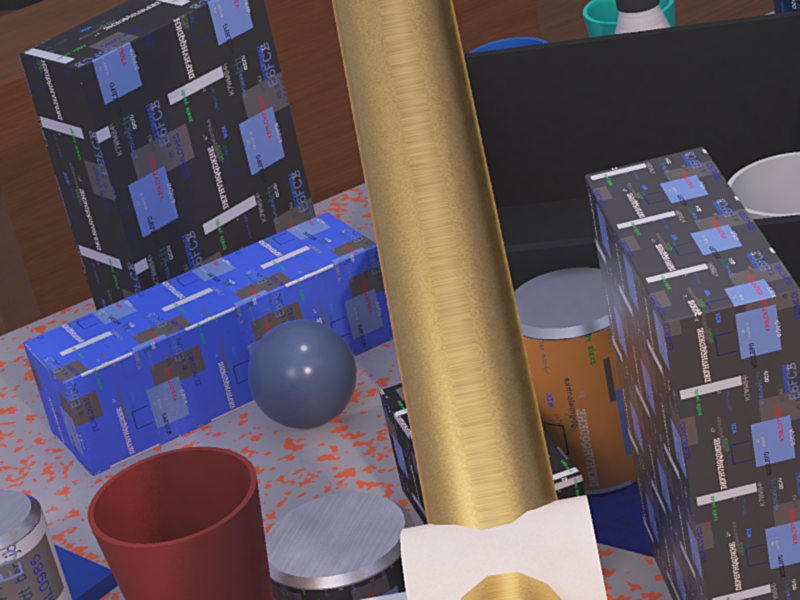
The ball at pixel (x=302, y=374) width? about 0.07 meters
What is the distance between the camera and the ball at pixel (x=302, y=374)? about 1.27 meters
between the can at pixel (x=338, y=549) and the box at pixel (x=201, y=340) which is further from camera the box
